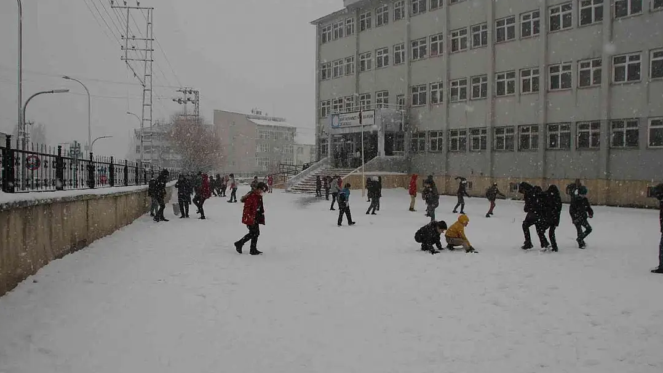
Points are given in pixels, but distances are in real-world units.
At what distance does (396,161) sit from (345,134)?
6251 mm

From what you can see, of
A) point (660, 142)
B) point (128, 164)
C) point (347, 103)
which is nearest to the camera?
point (128, 164)

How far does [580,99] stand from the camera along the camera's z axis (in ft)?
94.5

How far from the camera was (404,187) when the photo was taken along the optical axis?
3835cm

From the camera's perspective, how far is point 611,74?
89.8ft

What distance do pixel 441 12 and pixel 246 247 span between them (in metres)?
29.1

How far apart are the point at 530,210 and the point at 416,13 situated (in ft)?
97.8

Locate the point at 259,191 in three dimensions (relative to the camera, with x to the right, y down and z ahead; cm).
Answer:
(-163, 11, 1200)

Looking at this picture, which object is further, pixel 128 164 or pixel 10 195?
pixel 128 164

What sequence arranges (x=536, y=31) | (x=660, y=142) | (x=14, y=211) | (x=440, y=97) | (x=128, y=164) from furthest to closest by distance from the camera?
(x=440, y=97), (x=536, y=31), (x=660, y=142), (x=128, y=164), (x=14, y=211)

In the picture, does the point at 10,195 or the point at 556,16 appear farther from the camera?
the point at 556,16

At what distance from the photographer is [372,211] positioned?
22.9 meters

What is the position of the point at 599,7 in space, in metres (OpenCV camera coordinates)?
(14.16, -9.50, 27.86)

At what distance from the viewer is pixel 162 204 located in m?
19.9

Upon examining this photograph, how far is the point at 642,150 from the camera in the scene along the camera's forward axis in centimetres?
2628

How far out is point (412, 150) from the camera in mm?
39382

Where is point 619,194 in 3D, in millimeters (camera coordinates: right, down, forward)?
(14750, 410, 27033)

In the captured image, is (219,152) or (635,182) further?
(219,152)

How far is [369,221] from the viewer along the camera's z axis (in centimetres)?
1977

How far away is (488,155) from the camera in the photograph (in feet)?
111

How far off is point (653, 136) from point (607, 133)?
2.19m

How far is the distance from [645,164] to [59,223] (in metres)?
26.1

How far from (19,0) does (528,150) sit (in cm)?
2682
